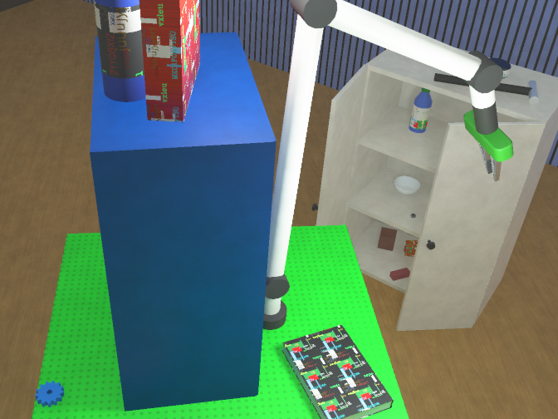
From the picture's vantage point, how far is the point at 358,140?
90.99 inches

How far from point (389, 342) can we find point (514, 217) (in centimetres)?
60.3

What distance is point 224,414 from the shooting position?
1.275m

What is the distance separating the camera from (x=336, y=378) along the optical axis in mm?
1329

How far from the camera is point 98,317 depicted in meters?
1.445

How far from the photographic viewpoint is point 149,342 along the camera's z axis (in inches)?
45.58

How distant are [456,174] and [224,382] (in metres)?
1.042

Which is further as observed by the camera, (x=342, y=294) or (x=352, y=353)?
(x=342, y=294)

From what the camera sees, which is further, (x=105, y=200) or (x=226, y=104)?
(x=226, y=104)

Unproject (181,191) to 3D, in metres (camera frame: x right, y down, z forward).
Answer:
(-0.144, -0.026, 0.969)

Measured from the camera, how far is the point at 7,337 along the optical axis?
224.1 centimetres

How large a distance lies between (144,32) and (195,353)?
591 mm

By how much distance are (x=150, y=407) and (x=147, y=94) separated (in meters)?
0.642

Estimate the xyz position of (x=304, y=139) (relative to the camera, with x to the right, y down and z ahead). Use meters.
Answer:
(0.045, -0.126, 1.185)

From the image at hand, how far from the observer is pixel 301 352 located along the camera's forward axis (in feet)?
4.516

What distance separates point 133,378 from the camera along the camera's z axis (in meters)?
1.209
